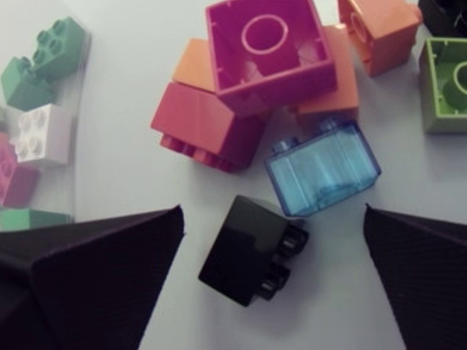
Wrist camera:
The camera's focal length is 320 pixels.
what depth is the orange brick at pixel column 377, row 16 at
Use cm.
10.1 cm.

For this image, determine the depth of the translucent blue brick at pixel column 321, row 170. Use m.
Approximately 0.095 m.

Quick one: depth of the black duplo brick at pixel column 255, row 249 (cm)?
I'd say 9.1 cm.

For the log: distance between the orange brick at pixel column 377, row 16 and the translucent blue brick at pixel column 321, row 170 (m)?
It's about 0.057 m.

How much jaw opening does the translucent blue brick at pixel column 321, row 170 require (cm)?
That'd be about 2.1 cm.

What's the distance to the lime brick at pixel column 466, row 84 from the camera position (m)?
Looks like 0.106 m.

